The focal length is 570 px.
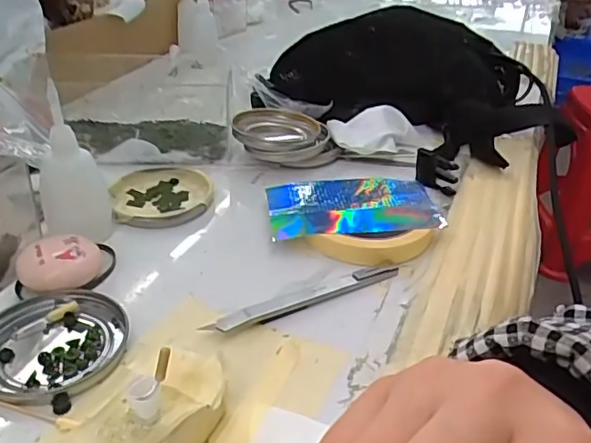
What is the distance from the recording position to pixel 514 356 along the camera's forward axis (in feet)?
0.753

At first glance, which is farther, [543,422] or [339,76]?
[339,76]

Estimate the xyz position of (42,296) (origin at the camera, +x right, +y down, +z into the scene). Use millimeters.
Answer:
(-152, 45, 345)

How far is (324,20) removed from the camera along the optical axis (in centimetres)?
123.5

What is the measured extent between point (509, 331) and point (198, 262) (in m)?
0.224

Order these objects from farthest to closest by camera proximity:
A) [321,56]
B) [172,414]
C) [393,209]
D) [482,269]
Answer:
[321,56] > [393,209] > [482,269] > [172,414]

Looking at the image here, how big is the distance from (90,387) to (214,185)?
0.210 m

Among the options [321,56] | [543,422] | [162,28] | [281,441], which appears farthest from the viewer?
[162,28]

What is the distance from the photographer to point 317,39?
628mm

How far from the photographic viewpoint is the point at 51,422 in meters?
0.277

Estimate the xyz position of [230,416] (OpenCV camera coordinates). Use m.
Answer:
(-0.032, 0.096, 0.280)

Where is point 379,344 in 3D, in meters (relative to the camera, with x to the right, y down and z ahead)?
(0.049, 0.071, 0.329)

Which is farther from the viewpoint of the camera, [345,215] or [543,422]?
[345,215]

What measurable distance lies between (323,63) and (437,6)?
1.136 m

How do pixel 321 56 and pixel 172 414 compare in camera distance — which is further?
pixel 321 56

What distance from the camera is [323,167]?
1.689ft

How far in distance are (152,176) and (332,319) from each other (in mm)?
222

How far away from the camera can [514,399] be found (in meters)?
0.143

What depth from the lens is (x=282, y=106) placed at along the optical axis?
21.16 inches

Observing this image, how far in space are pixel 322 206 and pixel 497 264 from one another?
0.129 m

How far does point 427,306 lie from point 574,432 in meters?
0.214

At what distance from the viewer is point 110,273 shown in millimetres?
377

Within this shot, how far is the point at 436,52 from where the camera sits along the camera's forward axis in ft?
1.983
